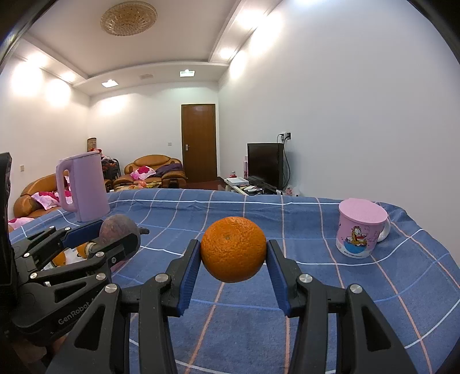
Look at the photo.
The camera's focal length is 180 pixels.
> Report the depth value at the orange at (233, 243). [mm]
It's roughly 104 mm from the lens.
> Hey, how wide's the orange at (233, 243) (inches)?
Probably around 1.6 in.
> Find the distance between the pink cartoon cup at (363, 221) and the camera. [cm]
22.5 cm, roughly.
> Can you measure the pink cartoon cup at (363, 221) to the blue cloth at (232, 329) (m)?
Around 0.246 m, point to point.
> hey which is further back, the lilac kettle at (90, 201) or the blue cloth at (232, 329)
It's the lilac kettle.
